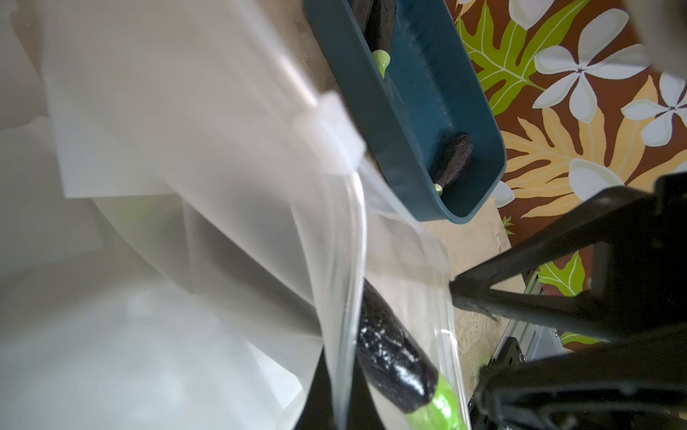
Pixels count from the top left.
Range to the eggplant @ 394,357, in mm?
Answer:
That's 100 millimetres.
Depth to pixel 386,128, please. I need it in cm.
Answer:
It's about 27.7 centimetres away.
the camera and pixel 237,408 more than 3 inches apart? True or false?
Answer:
True
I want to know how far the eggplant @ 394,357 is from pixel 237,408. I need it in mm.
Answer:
It's about 155 millimetres.
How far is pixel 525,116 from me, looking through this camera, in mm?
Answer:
Somewhere near 489 millimetres.
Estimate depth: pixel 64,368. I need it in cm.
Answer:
Close to 13.9 centimetres.
